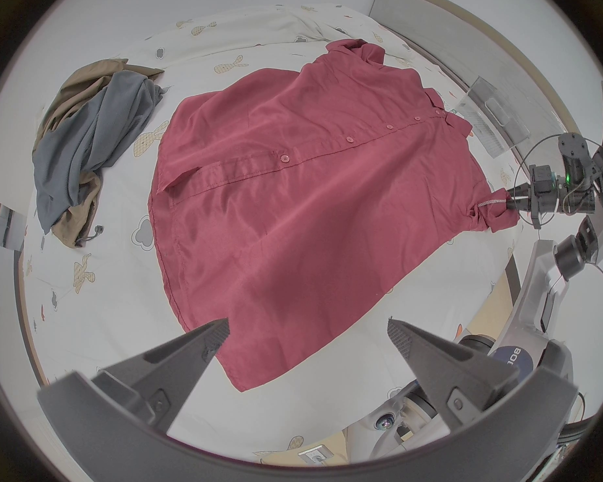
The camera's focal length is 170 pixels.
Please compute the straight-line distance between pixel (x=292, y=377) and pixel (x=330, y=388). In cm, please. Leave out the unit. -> 5.0
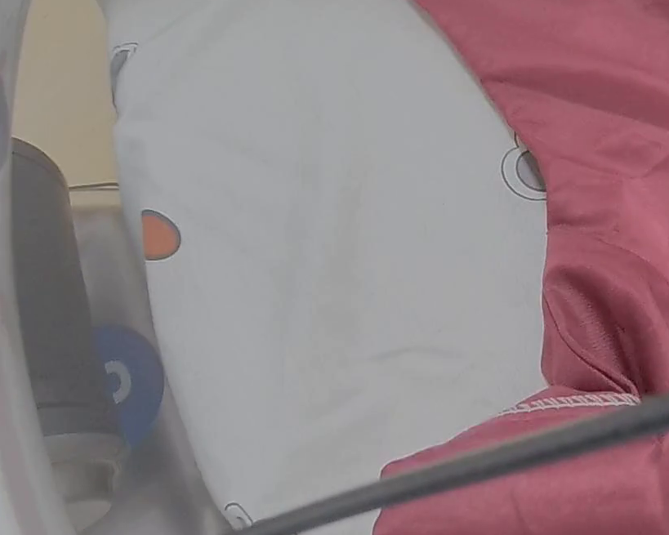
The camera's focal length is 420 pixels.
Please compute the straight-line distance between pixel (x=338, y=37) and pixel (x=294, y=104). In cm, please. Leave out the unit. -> 4.3
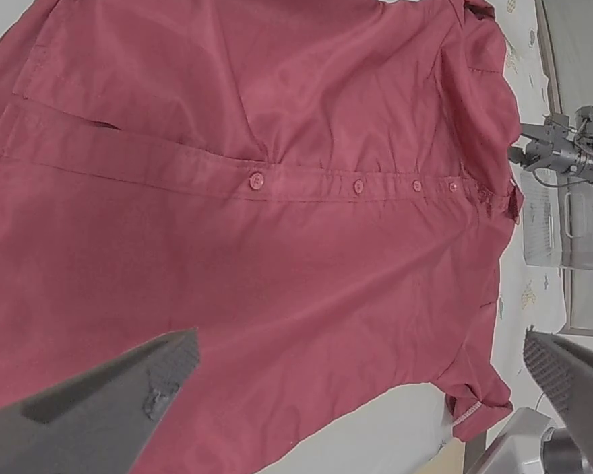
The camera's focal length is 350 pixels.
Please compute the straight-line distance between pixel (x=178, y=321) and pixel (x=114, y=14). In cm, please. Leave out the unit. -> 18.2
